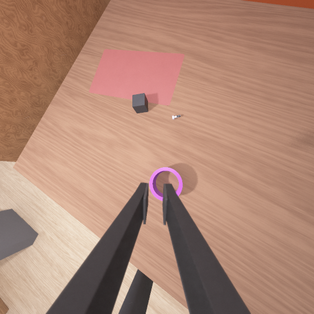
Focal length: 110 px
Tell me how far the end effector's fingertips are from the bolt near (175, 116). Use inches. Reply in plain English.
From the fingertips, the distance to the bolt near (175, 116) comes to 13 inches.
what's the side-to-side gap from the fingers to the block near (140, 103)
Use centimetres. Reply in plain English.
The horizontal offset in the image from the tool tip to the block near (140, 103) is 6 centimetres left.
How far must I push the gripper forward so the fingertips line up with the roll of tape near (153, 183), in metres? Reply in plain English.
Depth-wise, along the approach, the roll of tape near (153, 183) lies in front of the fingers by 0.22 metres.
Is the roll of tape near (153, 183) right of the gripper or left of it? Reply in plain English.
For alignment with the roll of tape near (153, 183), the direction of travel is left.
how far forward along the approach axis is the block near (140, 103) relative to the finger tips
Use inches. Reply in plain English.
In the gripper's forward direction, the gap from the tips to the block near (140, 103) measures 13 inches.
